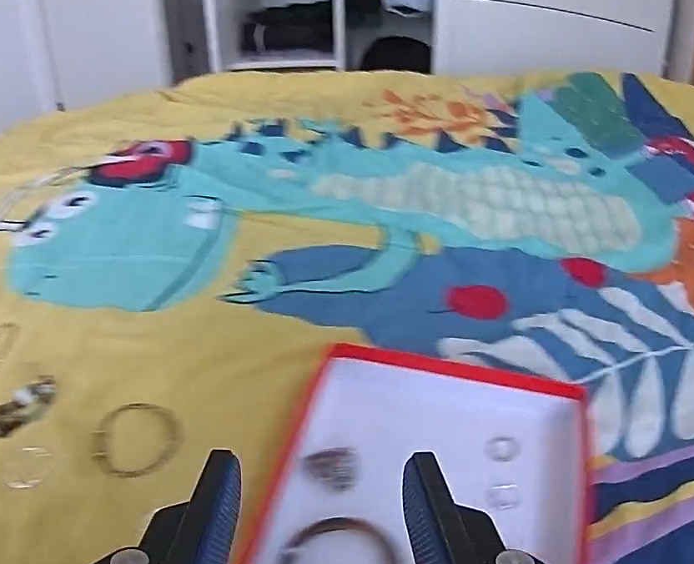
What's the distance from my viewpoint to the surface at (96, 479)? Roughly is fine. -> 0.34 m.
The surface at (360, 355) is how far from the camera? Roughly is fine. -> 0.40 m.
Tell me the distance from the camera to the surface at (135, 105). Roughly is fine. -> 1.09 m.
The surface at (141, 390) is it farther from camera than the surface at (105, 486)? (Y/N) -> Y.
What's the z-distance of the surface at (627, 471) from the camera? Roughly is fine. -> 0.33 m.
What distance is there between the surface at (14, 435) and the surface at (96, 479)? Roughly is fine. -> 0.10 m.
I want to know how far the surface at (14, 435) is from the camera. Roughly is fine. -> 0.37 m.
